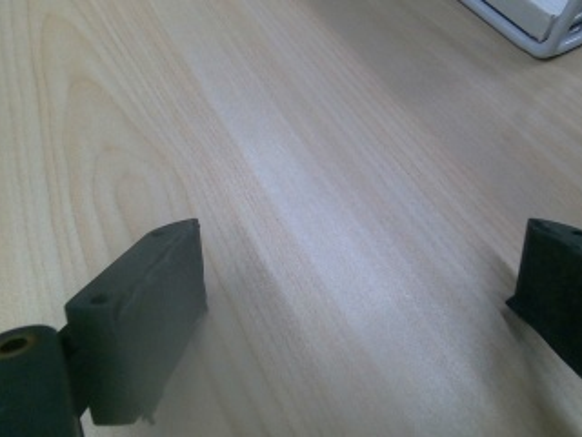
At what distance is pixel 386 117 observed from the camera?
12.9cm

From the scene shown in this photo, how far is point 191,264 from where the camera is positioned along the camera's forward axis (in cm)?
8.7

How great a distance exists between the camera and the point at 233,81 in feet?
0.47

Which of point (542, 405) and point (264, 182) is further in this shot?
point (264, 182)

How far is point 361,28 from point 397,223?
0.09m

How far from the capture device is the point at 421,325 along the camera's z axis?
0.10 m

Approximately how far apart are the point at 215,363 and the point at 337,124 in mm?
81

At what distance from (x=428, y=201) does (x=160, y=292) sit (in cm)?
7.7

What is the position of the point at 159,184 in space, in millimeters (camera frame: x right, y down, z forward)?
(-39, -10, 123)

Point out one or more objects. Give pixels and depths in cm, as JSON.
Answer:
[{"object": "rack", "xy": [566, 22], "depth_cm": 12.1}]

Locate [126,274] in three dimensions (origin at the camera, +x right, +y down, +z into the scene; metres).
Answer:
(-0.028, 0.010, 0.070)

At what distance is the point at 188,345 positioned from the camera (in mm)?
98

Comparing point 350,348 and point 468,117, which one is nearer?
point 350,348

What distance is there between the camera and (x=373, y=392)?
0.09 m

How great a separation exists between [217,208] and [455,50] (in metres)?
0.10

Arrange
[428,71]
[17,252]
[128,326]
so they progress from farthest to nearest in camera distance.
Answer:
[428,71], [17,252], [128,326]

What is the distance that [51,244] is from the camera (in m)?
0.12

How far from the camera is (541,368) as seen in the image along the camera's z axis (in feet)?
0.29
